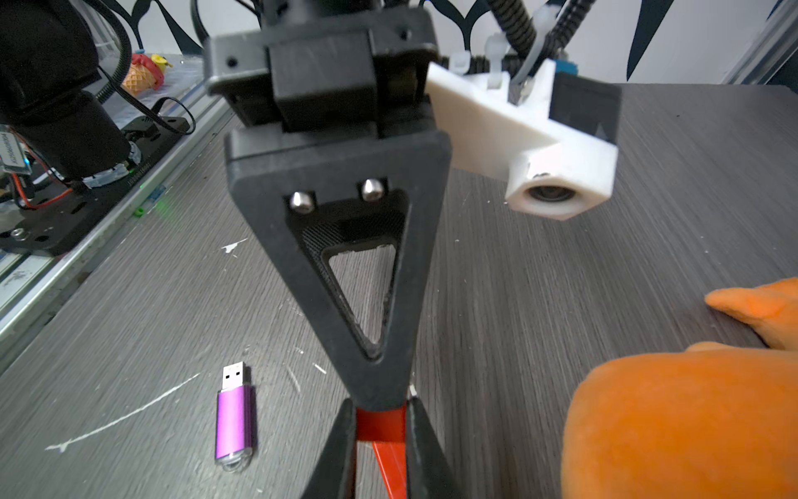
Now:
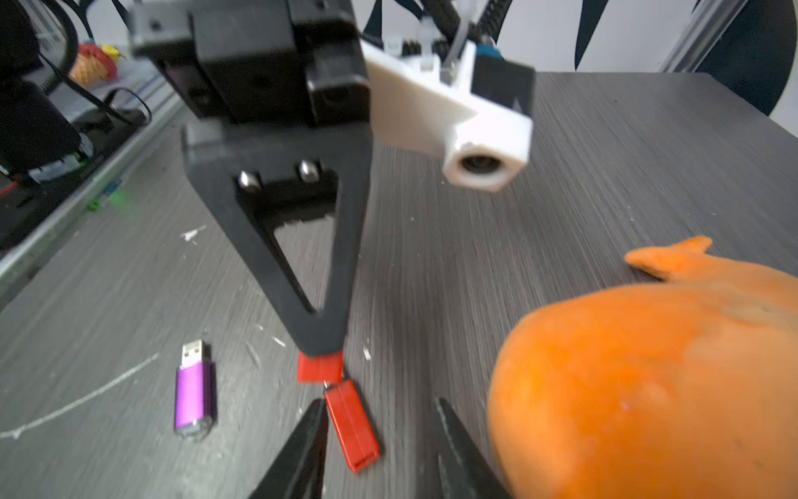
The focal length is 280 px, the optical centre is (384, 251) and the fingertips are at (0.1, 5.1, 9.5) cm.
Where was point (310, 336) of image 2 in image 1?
[368, 385]
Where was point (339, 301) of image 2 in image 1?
[402, 347]
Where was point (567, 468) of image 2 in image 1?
out of view
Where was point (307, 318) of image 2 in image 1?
[364, 364]
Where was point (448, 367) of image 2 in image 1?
[502, 411]
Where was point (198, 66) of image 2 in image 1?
[271, 100]
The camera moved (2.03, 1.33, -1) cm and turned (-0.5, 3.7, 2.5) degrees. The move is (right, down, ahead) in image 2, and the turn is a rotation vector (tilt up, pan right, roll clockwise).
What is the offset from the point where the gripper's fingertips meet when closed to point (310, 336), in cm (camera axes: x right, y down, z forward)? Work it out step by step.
Same point in image 1: (368, 385)
Lens distortion: small
Corrected for the turn = (368, 385) rotated by (0.5, -3.7, -2.5) degrees = (356, 384)
Parallax in y = 384 - 336 = 48 px
Pixels from centre = 384 - 251 = 133 px
Depth = (focal length · move down - pixels from centre · move ahead) / parallax = (280 · 1.33 - 133 · (-1)) / 48 = (372.4 - (-133)) / 48 = 505.4 / 48 = 10.5 cm
Right of the camera ≈ -2.8 cm
Down from the camera ≈ 3.0 cm
Offset = (right, down, depth) - fingertips = (-2.8, 3.0, 10.5) - (0.1, 5.1, 9.5) = (-2.9, -2.1, 1.0) cm
Is that point where the fingertips would close? no
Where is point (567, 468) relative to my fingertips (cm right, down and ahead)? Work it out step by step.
Same point in image 1: out of view, so can't triangulate
Depth by eye ≈ 8.1 cm
Right of the camera ≈ 5.3 cm
Down from the camera ≈ 5.9 cm
Offset = (right, down, depth) - fingertips = (5.3, 5.9, 8.1) - (0.1, 5.1, 9.5) = (5.2, 0.8, -1.4) cm
Is that point where the fingertips would close? no
